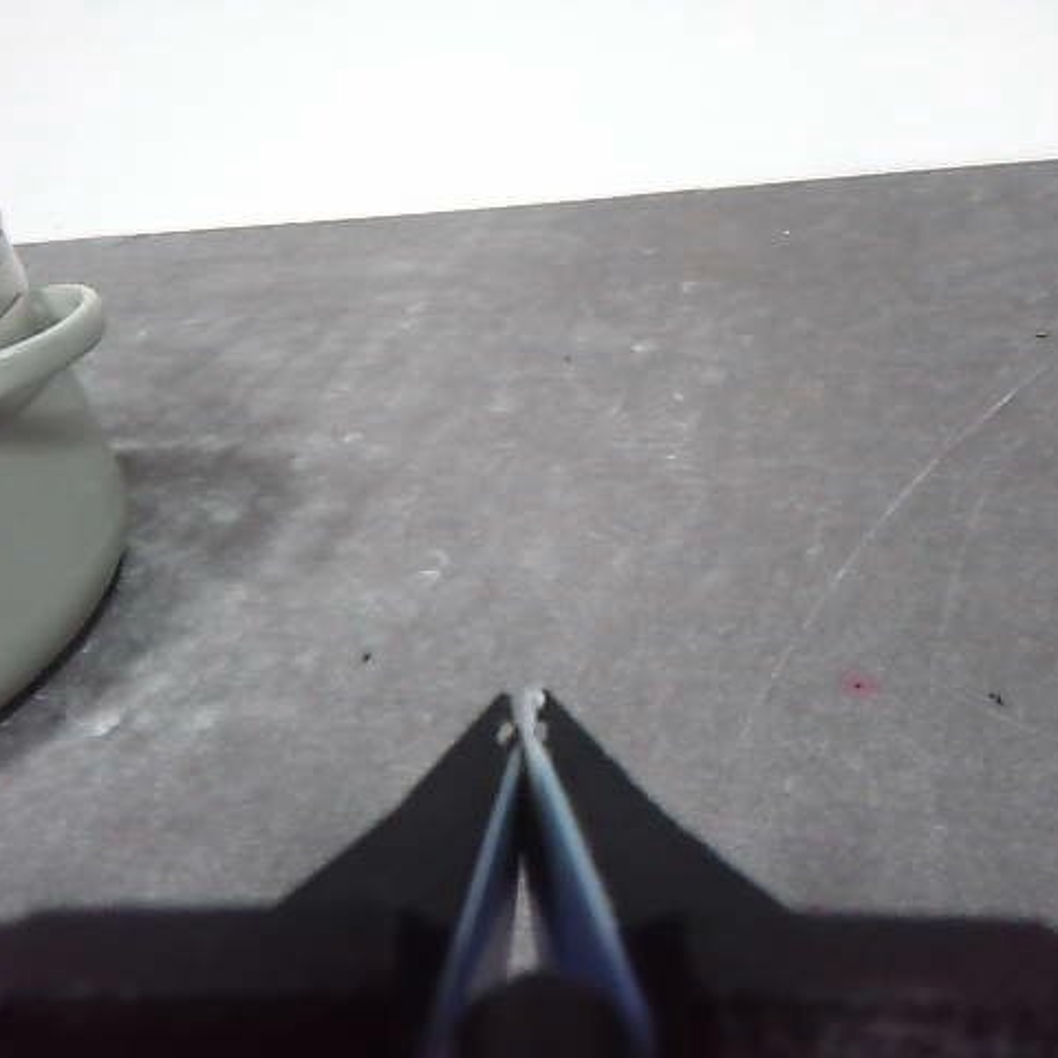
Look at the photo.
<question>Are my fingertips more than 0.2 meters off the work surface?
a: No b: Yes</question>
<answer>a</answer>
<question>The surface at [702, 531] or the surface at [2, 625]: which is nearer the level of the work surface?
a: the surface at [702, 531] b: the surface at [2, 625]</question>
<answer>a</answer>
